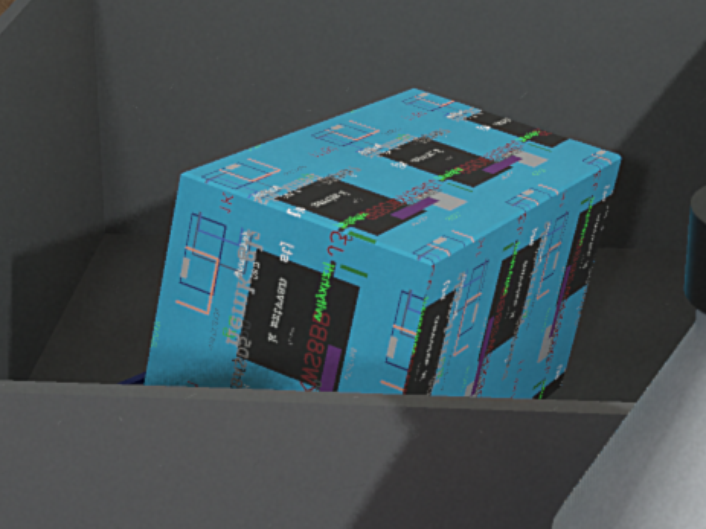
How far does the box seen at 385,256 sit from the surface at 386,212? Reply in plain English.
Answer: They're about 2.4 centimeters apart.
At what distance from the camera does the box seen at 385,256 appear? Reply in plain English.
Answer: Depth: 44.8 centimeters.
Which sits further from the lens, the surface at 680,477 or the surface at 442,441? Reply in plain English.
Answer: Farther: the surface at 442,441
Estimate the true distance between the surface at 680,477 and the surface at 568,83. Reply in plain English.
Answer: Somewhere around 45.2 centimeters.
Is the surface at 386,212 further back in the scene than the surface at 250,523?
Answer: Yes.
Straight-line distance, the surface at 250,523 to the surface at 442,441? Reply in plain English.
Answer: Somewhere around 4.0 centimeters.
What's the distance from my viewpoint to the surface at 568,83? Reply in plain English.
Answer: About 70.7 centimeters.
